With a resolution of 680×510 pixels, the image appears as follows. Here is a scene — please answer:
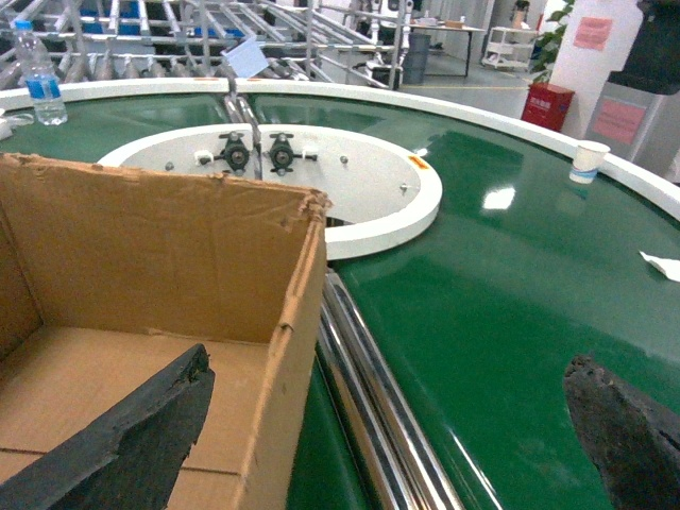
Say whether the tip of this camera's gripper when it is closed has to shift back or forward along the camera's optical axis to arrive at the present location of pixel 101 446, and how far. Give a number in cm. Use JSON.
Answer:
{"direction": "back", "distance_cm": 3.4}

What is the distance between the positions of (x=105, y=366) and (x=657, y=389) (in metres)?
0.61

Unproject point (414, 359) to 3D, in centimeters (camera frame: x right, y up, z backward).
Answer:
(7.8, -11.2, -49.6)

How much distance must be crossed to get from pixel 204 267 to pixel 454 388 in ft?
0.96

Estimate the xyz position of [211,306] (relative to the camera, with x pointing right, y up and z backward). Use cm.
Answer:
(-14.0, -4.4, -44.0)

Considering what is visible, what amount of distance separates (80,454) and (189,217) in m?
0.34

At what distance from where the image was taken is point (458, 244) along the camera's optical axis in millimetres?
732

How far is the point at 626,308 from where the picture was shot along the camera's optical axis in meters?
0.63

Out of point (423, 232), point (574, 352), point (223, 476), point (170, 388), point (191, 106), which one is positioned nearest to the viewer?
point (170, 388)

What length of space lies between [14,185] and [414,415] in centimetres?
43.2

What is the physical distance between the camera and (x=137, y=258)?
41.3cm

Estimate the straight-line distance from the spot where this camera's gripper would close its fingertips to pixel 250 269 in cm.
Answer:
32.6

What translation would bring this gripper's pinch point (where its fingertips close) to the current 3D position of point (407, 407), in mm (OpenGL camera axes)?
(52, -125, -334)

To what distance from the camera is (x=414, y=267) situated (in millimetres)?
662

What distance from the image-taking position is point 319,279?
1.078 ft

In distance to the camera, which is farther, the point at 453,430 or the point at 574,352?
the point at 574,352

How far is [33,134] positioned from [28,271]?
0.74 m

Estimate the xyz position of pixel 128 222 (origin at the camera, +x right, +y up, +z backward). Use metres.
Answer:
(-0.203, 0.038, -0.391)

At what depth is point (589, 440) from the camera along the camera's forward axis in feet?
0.29

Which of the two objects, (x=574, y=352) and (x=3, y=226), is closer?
(x=3, y=226)

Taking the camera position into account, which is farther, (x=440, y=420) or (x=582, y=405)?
(x=440, y=420)

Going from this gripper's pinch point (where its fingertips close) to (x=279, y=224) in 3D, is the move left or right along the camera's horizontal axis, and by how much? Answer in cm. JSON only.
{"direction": "left", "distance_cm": 7.0}

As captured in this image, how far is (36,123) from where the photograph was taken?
1.03 metres

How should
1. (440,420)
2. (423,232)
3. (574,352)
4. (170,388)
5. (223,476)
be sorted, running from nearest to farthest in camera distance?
(170,388), (223,476), (440,420), (574,352), (423,232)

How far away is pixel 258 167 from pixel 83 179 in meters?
0.70

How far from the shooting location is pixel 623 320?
60.4cm

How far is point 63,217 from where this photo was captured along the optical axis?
393 millimetres
